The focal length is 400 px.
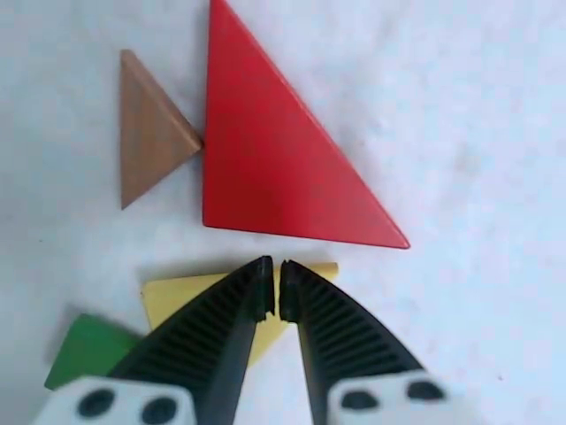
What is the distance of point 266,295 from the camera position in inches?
4.66

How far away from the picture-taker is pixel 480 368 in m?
0.147

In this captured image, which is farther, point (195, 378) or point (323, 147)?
point (323, 147)

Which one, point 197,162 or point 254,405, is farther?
point 254,405

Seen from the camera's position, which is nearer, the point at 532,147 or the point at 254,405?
the point at 532,147

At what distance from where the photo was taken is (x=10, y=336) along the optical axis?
0.153m

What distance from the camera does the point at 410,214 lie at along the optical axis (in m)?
0.127

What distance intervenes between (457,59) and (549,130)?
0.035 m

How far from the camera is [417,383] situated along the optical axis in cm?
7.7

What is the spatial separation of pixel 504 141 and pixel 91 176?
128 mm

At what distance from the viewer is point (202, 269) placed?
0.455 feet

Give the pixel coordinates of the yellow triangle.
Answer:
[190,297]

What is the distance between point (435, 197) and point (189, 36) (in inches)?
3.42

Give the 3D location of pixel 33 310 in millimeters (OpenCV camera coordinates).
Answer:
(-96, 36, 148)

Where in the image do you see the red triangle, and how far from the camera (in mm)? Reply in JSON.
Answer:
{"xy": [274, 159], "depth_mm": 117}

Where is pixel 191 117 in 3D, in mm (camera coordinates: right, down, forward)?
(-30, -29, 120)

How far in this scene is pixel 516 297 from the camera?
0.445ft

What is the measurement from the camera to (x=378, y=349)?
0.296ft

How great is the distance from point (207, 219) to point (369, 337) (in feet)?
0.200
